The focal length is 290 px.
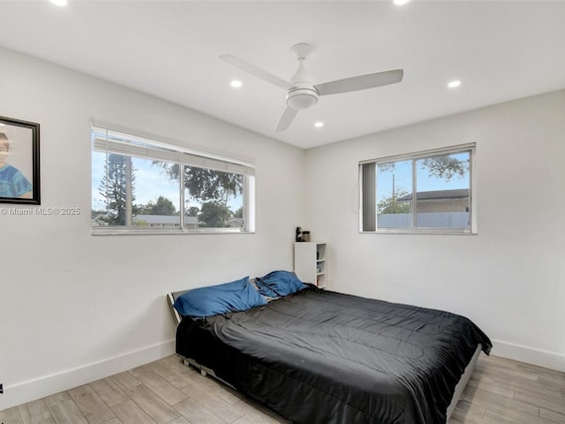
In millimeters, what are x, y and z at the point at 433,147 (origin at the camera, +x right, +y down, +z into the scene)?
(1896, -810, 3752)

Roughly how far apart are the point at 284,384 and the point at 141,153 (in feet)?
8.27

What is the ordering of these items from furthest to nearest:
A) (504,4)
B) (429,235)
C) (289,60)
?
(429,235) > (289,60) > (504,4)

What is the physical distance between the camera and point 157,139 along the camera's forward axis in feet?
10.0

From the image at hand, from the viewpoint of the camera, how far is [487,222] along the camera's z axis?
3354mm

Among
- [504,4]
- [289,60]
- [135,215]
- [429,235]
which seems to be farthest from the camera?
[429,235]

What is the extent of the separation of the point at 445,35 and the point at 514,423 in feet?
9.09

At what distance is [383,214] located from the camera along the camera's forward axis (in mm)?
4292

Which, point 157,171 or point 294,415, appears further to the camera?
point 157,171

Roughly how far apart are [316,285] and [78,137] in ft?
11.7

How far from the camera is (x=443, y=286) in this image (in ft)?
11.9

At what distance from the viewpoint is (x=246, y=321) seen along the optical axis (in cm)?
281

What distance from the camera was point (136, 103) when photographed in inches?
114

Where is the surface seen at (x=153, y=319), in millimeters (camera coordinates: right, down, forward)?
(-1332, 1114, 2944)

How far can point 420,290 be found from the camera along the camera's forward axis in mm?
3807

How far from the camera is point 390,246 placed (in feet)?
13.4

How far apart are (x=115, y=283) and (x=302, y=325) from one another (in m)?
1.80

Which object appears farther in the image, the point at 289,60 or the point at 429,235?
the point at 429,235

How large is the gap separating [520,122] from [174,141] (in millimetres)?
3732

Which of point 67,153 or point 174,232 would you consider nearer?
point 67,153

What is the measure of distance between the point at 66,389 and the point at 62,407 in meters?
0.25

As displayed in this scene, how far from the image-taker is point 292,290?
393 cm

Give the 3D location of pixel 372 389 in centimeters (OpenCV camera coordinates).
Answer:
(52, 102, 170)
